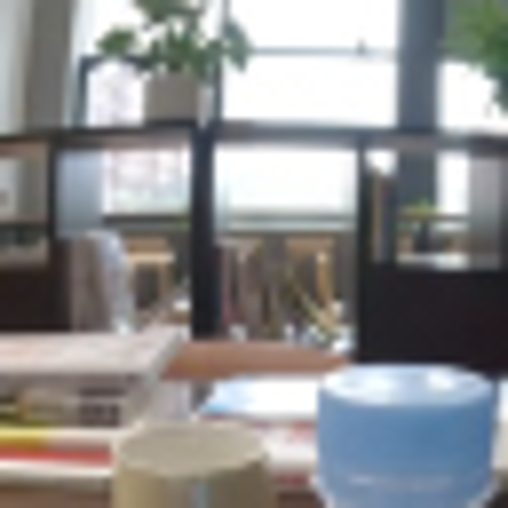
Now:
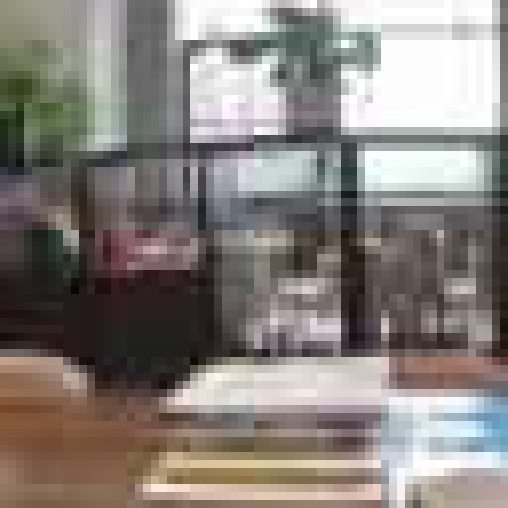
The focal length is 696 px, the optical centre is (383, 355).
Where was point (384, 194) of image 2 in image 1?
[272, 217]
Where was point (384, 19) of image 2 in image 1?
[283, 42]
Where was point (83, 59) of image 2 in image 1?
out of view
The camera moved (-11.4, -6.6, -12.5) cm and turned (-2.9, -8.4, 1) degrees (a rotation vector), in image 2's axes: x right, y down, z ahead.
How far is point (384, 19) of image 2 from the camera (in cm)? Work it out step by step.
Match in image 1: (283, 42)
Lens distortion: too large to triangulate
Depth ≈ 584.6 cm
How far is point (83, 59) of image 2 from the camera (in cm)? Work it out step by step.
Match in image 1: out of view, so can't triangulate
Depth ≈ 523.1 cm
